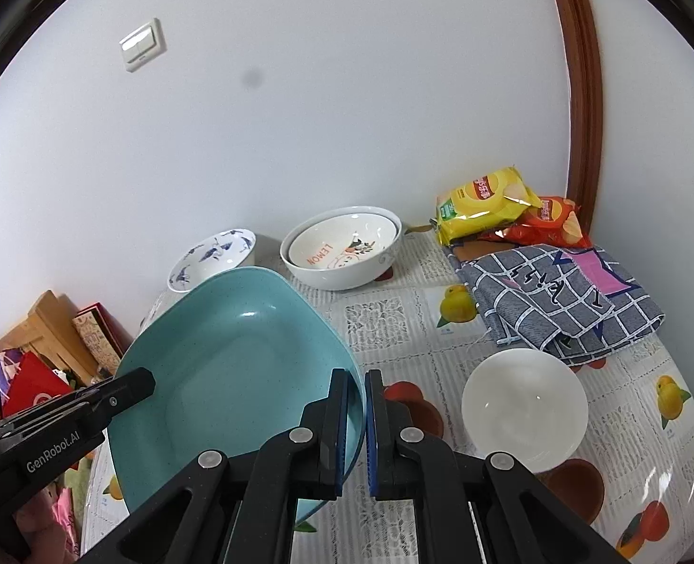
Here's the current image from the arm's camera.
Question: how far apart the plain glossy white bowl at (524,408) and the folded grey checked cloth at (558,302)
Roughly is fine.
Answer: The estimated distance from the folded grey checked cloth at (558,302) to the plain glossy white bowl at (524,408) is 15 cm.

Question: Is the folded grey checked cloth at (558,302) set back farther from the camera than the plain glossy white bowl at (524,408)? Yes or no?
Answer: Yes.

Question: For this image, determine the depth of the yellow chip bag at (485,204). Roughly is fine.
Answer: Seen from the camera, the yellow chip bag at (485,204) lies at a depth of 42 cm.

